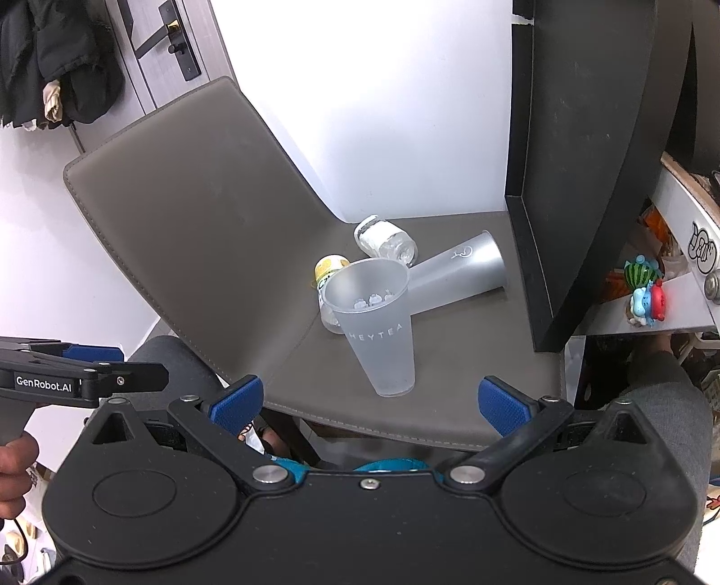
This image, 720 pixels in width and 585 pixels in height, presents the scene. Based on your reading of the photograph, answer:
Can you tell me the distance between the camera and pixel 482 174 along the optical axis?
55.6 cm

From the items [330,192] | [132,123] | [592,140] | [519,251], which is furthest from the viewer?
[330,192]

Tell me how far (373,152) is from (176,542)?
0.611 m

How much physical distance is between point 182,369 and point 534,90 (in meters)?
0.621

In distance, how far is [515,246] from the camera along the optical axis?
0.488m

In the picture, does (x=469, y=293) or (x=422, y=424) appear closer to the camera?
(x=422, y=424)

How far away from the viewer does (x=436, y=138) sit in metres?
0.515

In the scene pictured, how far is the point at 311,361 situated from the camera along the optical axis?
0.388 m

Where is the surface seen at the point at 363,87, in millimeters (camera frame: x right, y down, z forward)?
(-7, -351, 454)

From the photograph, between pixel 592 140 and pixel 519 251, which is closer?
pixel 592 140

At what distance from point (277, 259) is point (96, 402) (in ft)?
1.261

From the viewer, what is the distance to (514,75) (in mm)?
376

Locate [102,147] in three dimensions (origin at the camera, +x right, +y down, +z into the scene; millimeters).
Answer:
(-293, -175, 250)

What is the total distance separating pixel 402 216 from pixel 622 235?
51.1 cm

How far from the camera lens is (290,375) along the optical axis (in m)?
0.380

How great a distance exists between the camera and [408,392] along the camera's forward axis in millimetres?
363

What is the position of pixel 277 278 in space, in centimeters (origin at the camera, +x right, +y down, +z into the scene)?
(-13.9, -4.2, 50.0)

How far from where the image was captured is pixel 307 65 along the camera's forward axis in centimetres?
42.7

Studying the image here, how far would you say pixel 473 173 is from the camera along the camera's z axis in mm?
559

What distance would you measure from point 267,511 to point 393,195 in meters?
0.640

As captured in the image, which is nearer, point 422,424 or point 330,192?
point 422,424

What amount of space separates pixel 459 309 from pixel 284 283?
26.3 centimetres

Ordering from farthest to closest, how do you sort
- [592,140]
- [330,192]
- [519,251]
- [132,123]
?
[330,192]
[519,251]
[132,123]
[592,140]
